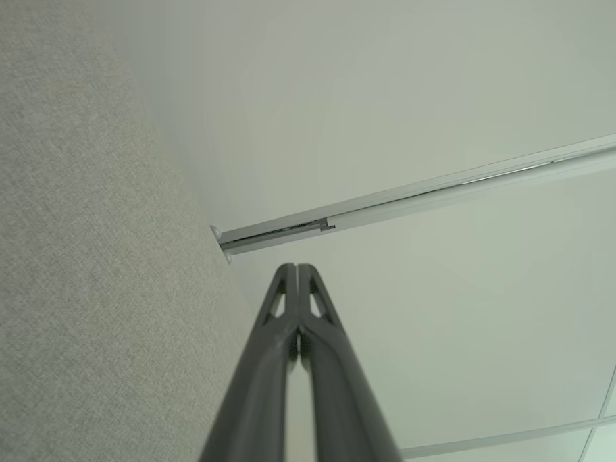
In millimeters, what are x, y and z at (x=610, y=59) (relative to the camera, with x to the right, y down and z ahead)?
(577, -330, 623)

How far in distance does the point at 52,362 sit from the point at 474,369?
1.142 metres

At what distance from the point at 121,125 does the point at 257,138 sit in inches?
16.58

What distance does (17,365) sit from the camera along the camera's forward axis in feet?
0.451

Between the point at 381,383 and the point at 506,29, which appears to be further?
the point at 381,383

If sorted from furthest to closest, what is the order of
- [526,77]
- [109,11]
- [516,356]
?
1. [516,356]
2. [526,77]
3. [109,11]

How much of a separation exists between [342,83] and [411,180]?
0.252 meters

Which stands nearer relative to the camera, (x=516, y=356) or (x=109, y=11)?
(x=109, y=11)

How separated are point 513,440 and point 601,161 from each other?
41.80 inches

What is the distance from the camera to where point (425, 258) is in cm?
82.9

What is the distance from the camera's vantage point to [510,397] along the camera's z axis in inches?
42.46

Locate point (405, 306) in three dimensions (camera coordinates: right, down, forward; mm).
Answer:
(267, 207, 895)

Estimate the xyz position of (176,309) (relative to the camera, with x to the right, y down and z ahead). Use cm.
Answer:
(-11.1, 6.6, 27.3)

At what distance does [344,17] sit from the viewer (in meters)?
0.593

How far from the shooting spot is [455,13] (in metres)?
0.593

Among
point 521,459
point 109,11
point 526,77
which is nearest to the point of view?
point 109,11

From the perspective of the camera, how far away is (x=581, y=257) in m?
0.831

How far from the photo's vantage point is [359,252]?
2.676ft

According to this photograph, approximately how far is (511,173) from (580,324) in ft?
1.878

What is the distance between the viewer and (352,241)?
0.803m

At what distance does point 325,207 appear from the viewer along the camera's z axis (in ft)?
2.491

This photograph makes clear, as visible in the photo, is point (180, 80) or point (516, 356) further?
point (516, 356)

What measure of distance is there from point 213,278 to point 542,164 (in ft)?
2.407
